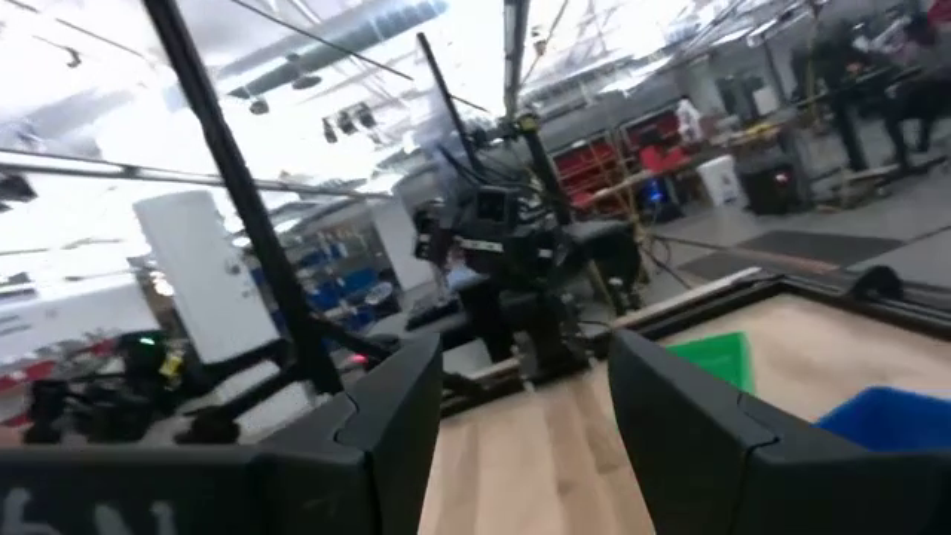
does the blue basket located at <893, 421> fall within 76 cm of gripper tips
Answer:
Yes
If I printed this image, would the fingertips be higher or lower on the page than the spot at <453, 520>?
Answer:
Higher
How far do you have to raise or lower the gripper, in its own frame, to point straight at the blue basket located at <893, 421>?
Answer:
15.5 cm down
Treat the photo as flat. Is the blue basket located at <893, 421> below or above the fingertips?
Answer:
Below
